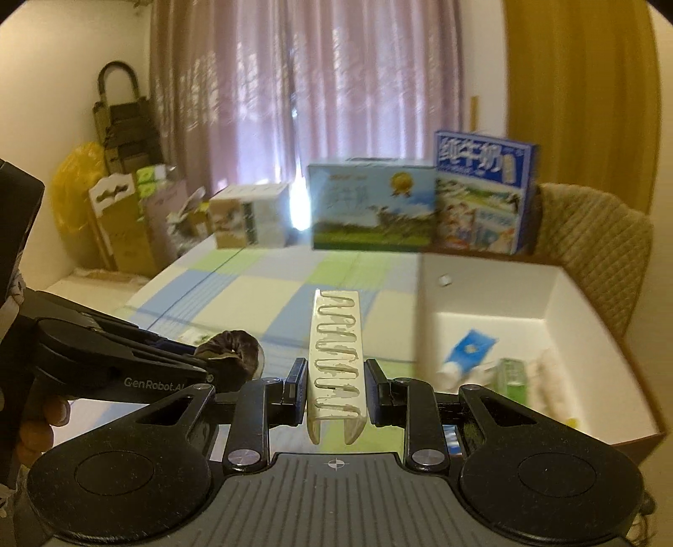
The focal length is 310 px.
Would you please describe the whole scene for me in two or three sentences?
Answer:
A black gripper holds a pale, slotted object above a table with a checked cloth in blue, green and white, and another black device reaches in from the left. An open box with a white interior holds a few small items on the right, while printed cartons stand at the back of the table. Behind them are a curtained window, a quilted chair cover and assorted belongings against the wall.
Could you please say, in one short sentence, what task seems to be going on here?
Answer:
Someone seems to be using grippers to handle items at a table, possibly sorting or packing them.
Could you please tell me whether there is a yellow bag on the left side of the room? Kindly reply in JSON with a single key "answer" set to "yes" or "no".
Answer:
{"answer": "yes"}
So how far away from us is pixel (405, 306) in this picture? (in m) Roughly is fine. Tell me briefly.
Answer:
About 0.53 m.
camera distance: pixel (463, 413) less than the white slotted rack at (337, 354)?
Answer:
yes
